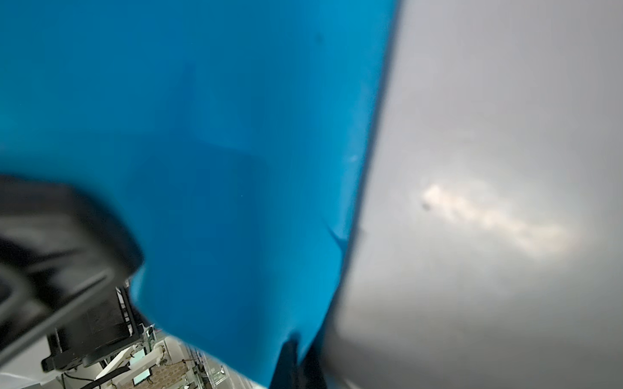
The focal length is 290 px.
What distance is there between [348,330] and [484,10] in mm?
64

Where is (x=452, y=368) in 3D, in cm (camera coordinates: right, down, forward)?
(2.3, 2.6, 4.8)

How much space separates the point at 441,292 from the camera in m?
0.045

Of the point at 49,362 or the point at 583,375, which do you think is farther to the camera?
the point at 49,362

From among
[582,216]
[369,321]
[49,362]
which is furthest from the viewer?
[49,362]

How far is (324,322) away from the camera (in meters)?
0.082

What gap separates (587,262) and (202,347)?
7.9 cm

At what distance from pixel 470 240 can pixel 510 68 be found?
20 millimetres

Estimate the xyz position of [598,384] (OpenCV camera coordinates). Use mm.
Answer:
(30, 19, 32)

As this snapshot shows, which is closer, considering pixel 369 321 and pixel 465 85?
pixel 465 85

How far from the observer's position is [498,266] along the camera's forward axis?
36 millimetres

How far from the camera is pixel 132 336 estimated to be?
1.100ft

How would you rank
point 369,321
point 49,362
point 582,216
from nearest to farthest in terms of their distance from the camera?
point 582,216 → point 369,321 → point 49,362

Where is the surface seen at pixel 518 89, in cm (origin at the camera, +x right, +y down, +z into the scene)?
(2.0, -1.0, 2.9)

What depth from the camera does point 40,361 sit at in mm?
272

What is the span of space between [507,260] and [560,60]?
0.067 ft

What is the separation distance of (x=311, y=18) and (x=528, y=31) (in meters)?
0.026

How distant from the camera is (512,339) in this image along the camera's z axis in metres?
0.038

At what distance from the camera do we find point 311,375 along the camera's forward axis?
0.076m

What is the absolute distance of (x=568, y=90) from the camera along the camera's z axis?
0.026m

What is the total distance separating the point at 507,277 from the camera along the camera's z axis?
36 mm
